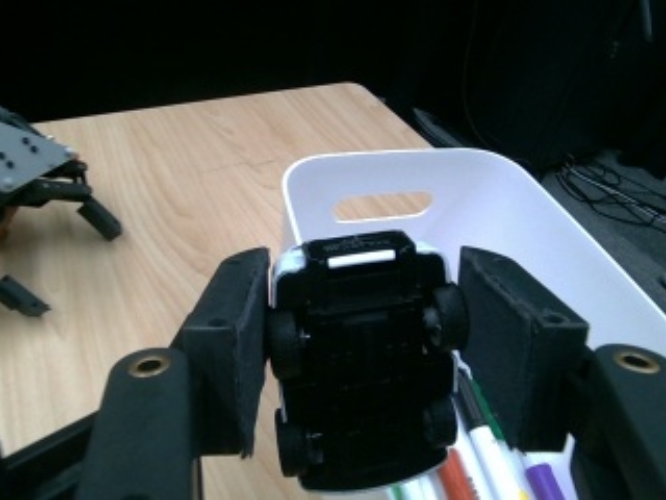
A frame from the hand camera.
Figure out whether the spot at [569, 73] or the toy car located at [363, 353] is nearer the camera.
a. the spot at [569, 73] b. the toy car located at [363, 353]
b
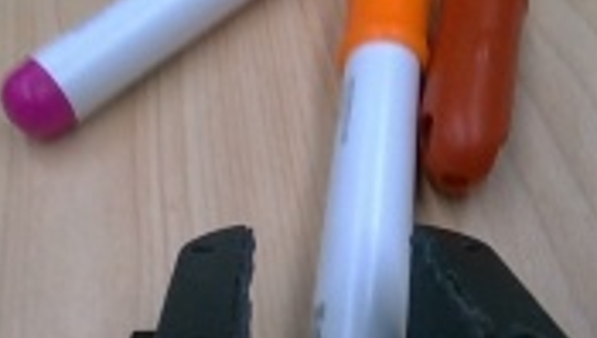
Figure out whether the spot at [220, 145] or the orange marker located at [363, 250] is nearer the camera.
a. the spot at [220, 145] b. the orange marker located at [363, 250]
b
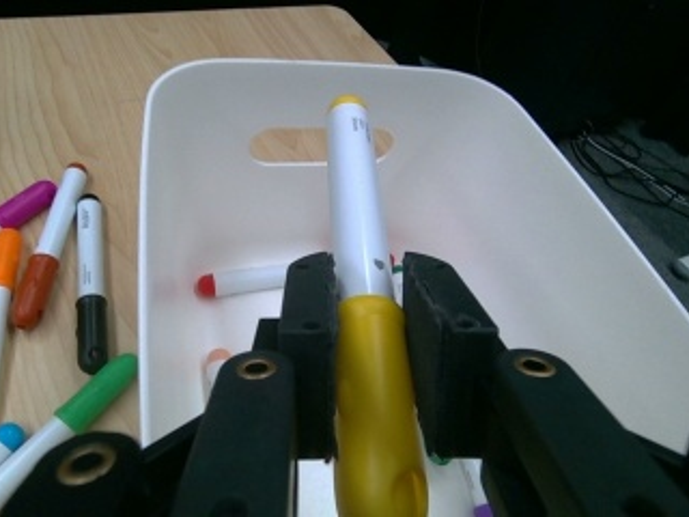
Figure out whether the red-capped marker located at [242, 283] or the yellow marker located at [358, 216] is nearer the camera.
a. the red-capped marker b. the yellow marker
b
